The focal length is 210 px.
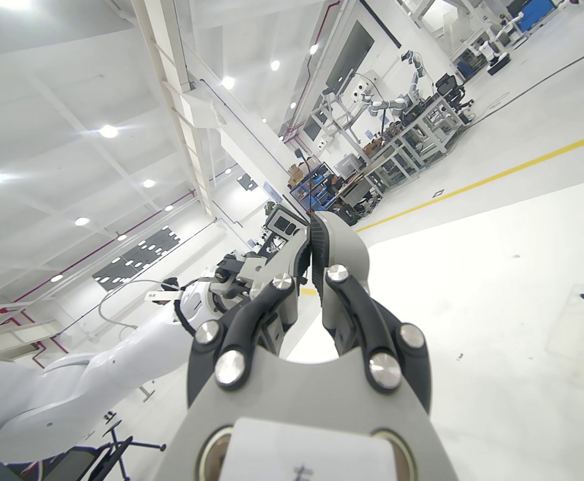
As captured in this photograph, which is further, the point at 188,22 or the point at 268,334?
the point at 188,22

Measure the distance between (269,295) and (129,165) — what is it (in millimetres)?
7047

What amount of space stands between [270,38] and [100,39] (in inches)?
140.39

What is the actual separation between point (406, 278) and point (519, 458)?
350 mm

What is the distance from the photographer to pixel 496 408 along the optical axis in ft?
0.745

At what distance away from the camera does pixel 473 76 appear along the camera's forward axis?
5627 mm

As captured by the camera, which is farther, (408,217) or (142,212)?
(142,212)

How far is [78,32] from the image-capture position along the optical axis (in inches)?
119.25

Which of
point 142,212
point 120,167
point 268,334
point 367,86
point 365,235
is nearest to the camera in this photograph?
point 268,334

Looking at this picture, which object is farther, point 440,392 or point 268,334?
point 440,392

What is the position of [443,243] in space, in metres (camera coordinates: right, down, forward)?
(0.349, 0.049, 0.528)

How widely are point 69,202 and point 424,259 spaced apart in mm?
7239

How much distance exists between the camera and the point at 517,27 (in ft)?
16.591

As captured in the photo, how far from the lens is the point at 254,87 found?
586.1cm

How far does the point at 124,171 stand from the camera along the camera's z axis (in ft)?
17.033

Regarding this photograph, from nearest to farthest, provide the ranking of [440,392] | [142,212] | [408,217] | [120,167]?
1. [440,392]
2. [408,217]
3. [120,167]
4. [142,212]

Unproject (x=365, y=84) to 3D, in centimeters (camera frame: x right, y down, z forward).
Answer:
(104.4, -262.0, 376.1)

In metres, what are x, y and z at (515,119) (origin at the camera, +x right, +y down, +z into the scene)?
(2.565, -1.313, 2.525)

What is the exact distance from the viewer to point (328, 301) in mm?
87

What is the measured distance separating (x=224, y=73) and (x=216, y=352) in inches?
264.92

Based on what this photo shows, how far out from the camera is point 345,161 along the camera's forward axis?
446.1cm

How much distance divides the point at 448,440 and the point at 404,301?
24.8cm

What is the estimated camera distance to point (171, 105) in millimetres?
4790
